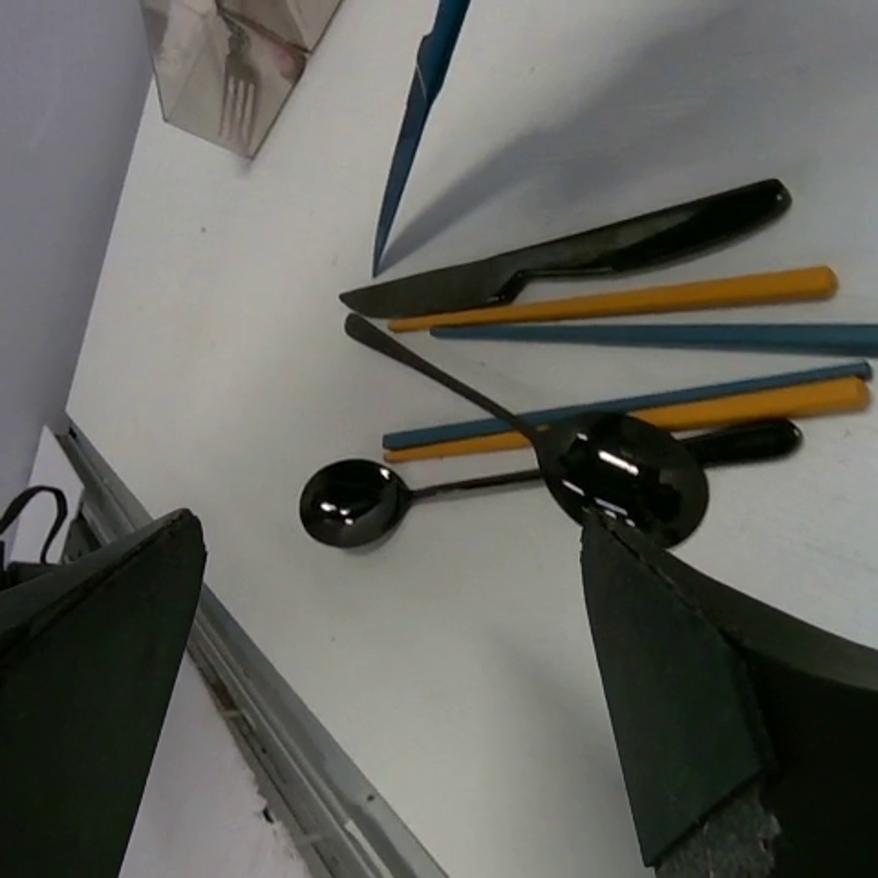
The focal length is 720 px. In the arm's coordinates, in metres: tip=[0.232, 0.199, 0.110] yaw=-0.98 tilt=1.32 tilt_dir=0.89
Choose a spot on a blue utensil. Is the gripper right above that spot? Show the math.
Blue utensil: pixel (849, 339)
Spot straight below the gripper: (650, 573)
Error right in the image ≈ 0.064 m
Error up in the image ≈ 0.052 m
Image right, in the arm's axes = (cos(yaw), sin(yaw)) = (cos(-0.98), sin(-0.98)) = (0.557, -0.830)
Image up, in the arm's axes = (-sin(yaw), cos(yaw)) = (0.830, 0.557)
Move = error right × image right + error up × image up = 0.064 × (0.557, -0.830) + 0.052 × (0.830, 0.557) = (0.079, -0.024) m
Target = tip + move = (0.232, 0.199) + (0.079, -0.024) = (0.311, 0.175) m
Length of the move = √(0.079² + (-0.024)²) = 0.083 m
Lined up (within 0.02 m)? 0.083 ≥ 0.02, so no
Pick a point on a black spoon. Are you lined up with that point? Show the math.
Black spoon: pixel (613, 465)
Spot straight below the gripper: (650, 573)
Error right in the image ≈ -0.004 m
Error up in the image ≈ 0.032 m
Image right, in the arm's axes = (cos(yaw), sin(yaw)) = (cos(-0.98), sin(-0.98)) = (0.557, -0.830)
Image up, in the arm's axes = (-sin(yaw), cos(yaw)) = (0.830, 0.557)
Move = error right × image right + error up × image up = -0.004 × (0.557, -0.830) + 0.032 × (0.830, 0.557) = (0.024, 0.021) m
Target = tip + move = (0.232, 0.199) + (0.024, 0.021) = (0.256, 0.220) m
Length of the move = √(0.024² + 0.021²) = 0.032 m
Lined up (within 0.02 m)? 0.032 ≥ 0.02, so no
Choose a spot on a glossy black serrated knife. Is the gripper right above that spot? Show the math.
Glossy black serrated knife: pixel (686, 229)
Spot straight below the gripper: (650, 573)
Error right in the image ≈ 0.026 m
Error up in the image ≈ 0.100 m
Image right, in the arm's axes = (cos(yaw), sin(yaw)) = (cos(-0.98), sin(-0.98)) = (0.557, -0.830)
Image up, in the arm's axes = (-sin(yaw), cos(yaw)) = (0.830, 0.557)
Move = error right × image right + error up × image up = 0.026 × (0.557, -0.830) + 0.100 × (0.830, 0.557) = (0.097, 0.034) m
Target = tip + move = (0.232, 0.199) + (0.097, 0.034) = (0.329, 0.233) m
Length of the move = √(0.097² + 0.034²) = 0.103 m
Lined up (within 0.02 m)? 0.103 ≥ 0.02, so no
